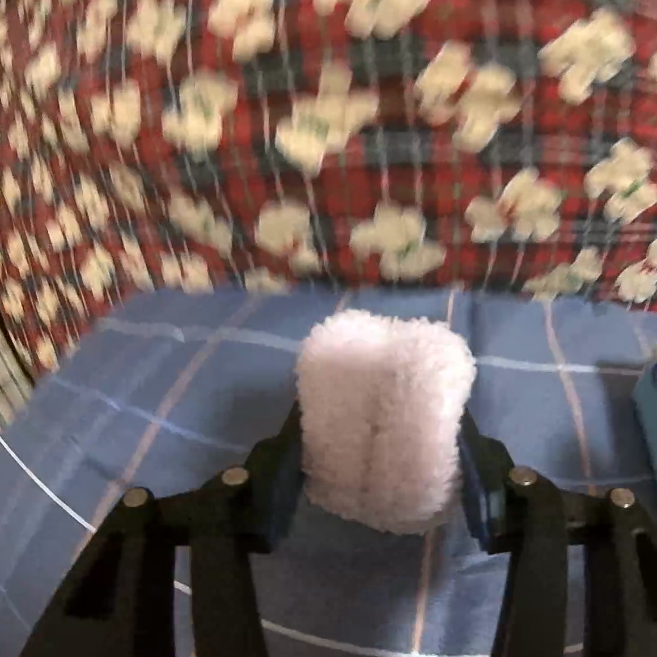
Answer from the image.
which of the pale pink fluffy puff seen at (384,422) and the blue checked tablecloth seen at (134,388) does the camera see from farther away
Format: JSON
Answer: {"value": "blue checked tablecloth"}
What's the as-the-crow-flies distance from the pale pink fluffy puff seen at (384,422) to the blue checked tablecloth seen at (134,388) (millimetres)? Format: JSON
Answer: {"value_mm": 227}
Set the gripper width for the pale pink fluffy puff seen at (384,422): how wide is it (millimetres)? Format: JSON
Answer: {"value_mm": 51}
